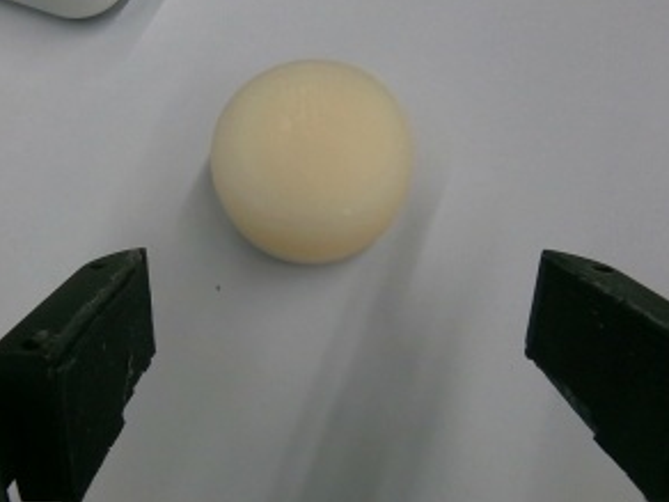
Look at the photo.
Prompt: how far away is the ball seen at [312, 161] from the camera in this shot
In cm, please. Return JSON.
Response: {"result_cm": 14.8}

Prompt: the camera and the spot at pixel [457, 53] less than 10 centimetres apart? Return JSON.
Response: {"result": false}

Prompt: need distance the ball seen at [312, 161] to the spot at pixel [205, 118]
In cm, please. Return JSON.
Response: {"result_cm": 7.1}

Prompt: For the spot at pixel [232, 5] and the spot at pixel [296, 420], how much farther from the camera is the first? In cm, please. Return JSON.
Response: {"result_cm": 5.4}

Prompt: Which of the two, the spot at pixel [484, 255] or the spot at pixel [104, 393], is further from the camera? Return JSON.
Response: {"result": "spot at pixel [484, 255]"}

Prompt: How far does the spot at pixel [205, 118] lie from the point of view of this shot? In cm, please. Return JSON.
Response: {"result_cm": 19.5}

Prompt: Work out how far the spot at pixel [37, 324] is from the camera's viewpoint. In cm, please. Return JSON.
Response: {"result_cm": 6.7}

